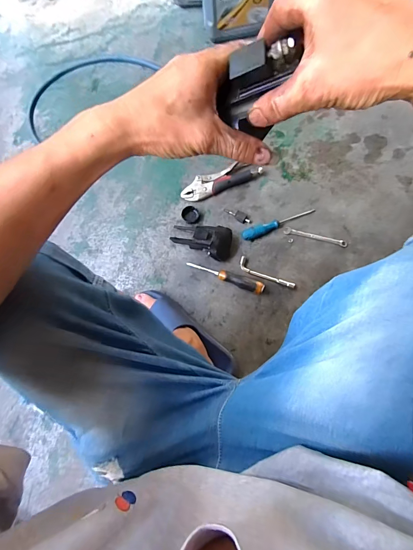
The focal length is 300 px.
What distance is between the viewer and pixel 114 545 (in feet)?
0.731

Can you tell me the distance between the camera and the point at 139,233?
797 millimetres

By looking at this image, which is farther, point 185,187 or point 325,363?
point 185,187

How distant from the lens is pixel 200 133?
0.828ft

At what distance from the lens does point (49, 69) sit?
1.013m

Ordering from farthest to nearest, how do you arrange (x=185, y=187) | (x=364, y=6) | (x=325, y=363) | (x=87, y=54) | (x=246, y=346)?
(x=87, y=54)
(x=185, y=187)
(x=246, y=346)
(x=325, y=363)
(x=364, y=6)

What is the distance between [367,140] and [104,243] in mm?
753

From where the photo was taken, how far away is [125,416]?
361 mm

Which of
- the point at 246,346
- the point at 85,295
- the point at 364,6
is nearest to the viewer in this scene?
the point at 364,6

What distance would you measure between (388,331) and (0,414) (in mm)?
847

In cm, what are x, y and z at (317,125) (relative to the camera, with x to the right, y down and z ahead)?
(30.6, -40.8, 81.4)

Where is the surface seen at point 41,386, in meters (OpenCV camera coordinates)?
(-0.167, 0.114, 0.323)

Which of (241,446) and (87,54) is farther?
(87,54)

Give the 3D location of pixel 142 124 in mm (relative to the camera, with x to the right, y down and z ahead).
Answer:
(-49, -118, 245)

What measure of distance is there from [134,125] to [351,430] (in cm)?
33.5

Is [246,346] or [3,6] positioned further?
[3,6]

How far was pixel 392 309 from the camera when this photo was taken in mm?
257

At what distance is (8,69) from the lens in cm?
105.2

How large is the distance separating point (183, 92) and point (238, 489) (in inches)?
14.63

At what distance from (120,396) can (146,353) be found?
5.5 centimetres

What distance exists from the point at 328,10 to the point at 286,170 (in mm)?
629

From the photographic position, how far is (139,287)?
2.507ft

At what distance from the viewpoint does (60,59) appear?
3.320 ft
